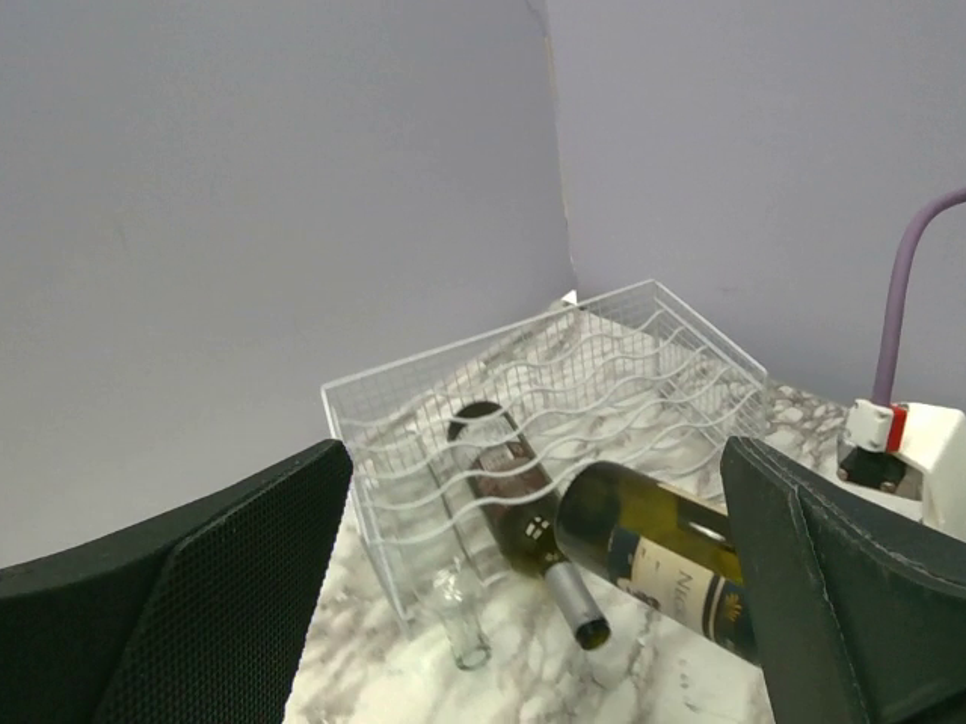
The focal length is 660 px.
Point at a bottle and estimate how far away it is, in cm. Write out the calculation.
Position in the image: (642, 534)
Endpoints: (647, 604), (704, 503)
Apparent size = sqrt((704 - 647)^2 + (604 - 503)^2) = 116 px
Physical size: about 7.0 cm
Distance = focal length * physical size / apparent size = 660 * 7.0 / 116 = 39.8 cm
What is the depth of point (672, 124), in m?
0.762
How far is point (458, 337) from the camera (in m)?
0.871
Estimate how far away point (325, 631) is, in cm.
58.1
